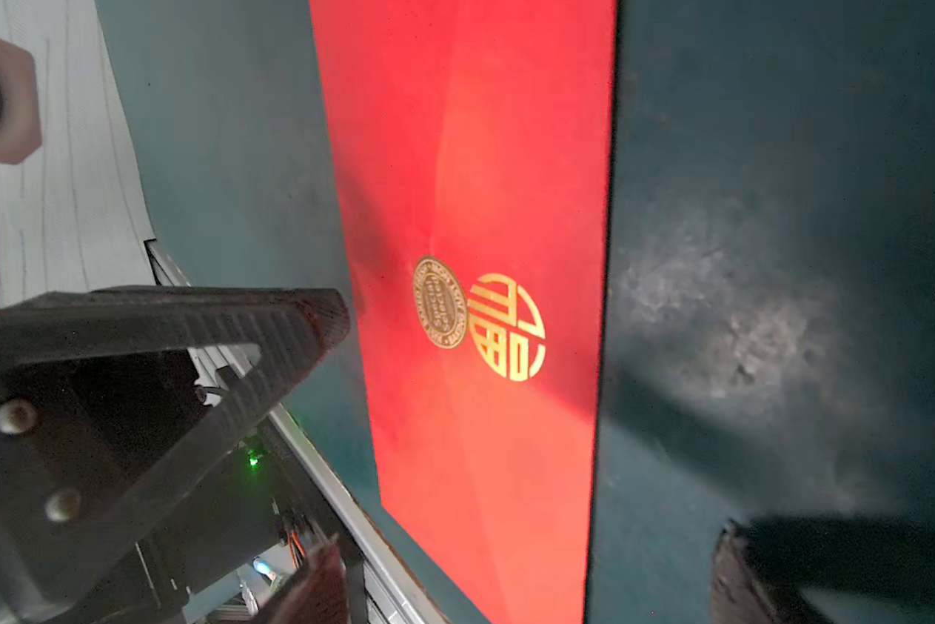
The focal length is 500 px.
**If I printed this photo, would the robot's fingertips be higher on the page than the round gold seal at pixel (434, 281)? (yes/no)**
no

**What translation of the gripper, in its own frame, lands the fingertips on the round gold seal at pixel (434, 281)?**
0.025 meters to the left, 0.029 meters up and 0.062 meters forward

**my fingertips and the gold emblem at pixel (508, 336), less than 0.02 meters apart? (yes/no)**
no

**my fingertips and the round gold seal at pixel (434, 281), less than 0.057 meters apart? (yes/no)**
no

